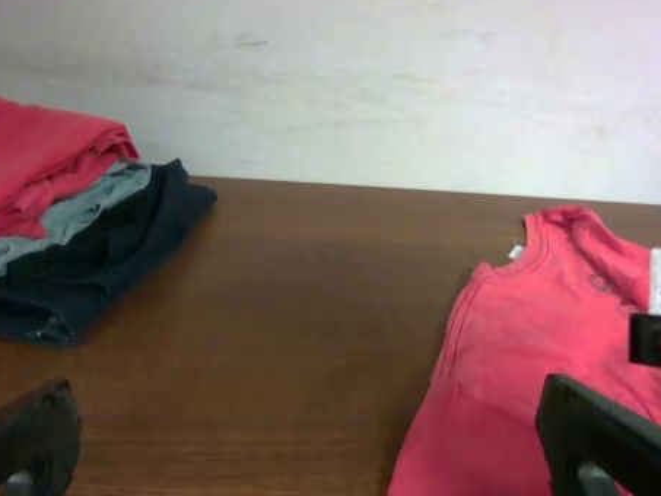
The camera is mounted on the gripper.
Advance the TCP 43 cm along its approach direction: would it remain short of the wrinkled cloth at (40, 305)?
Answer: No.
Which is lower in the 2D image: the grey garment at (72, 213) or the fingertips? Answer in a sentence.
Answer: In the 2D image, the fingertips appear lower than the grey garment at (72, 213).
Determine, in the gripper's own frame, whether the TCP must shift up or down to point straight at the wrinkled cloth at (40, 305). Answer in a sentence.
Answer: Move down.
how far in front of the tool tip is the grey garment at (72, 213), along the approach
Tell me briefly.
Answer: Looks like 29.5 cm.
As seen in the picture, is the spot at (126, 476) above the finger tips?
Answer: No.
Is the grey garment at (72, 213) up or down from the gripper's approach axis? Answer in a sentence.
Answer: The gripper should go down.
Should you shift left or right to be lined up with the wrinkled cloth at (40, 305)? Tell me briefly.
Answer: From what I can see, left.
